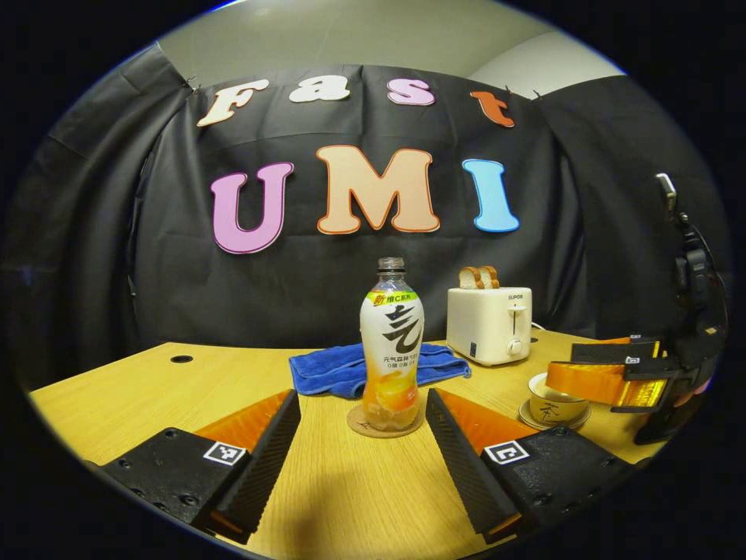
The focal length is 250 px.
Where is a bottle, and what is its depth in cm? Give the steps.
Position in the image: (390, 306)
Opposite edges: (362, 344), (421, 344)
Size in the image = 421 - 362 = 59 px
Actual size ≈ 5.3 cm
Depth = focal length × actual size / size in the image = 250 × 5.3 / 59 = 22.5 cm
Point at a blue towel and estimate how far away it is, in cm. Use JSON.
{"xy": [328, 370], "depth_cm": 38.0}
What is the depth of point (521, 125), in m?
0.68
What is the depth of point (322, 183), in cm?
63.2
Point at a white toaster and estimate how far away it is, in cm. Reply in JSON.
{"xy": [486, 312], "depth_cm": 39.4}
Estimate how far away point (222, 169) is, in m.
0.64
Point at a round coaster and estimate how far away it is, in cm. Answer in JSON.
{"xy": [359, 425], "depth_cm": 24.0}
